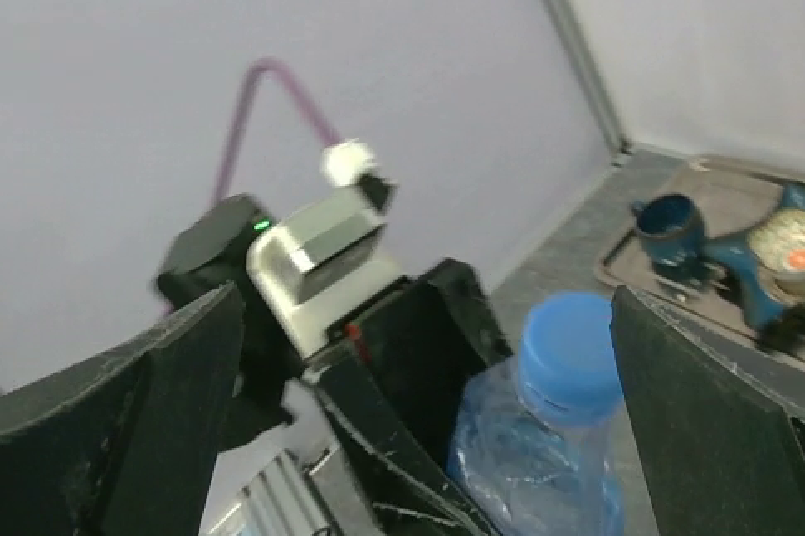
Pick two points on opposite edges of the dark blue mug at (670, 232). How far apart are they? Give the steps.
True size ~ 9.1 cm
Opposite edges: (662, 197), (678, 265)
Apparent size = sqrt((678 - 662)**2 + (265 - 197)**2) = 70 px
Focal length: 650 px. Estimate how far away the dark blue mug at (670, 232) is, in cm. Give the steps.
Distance = focal length * true size / apparent size = 650 * 9.1 / 70 = 84.5 cm
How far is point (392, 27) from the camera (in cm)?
85.2
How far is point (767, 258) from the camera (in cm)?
73.3
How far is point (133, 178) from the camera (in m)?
0.740
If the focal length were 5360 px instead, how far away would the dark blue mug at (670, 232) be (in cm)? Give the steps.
Distance = focal length * true size / apparent size = 5360 * 9.1 / 70 = 696.8 cm
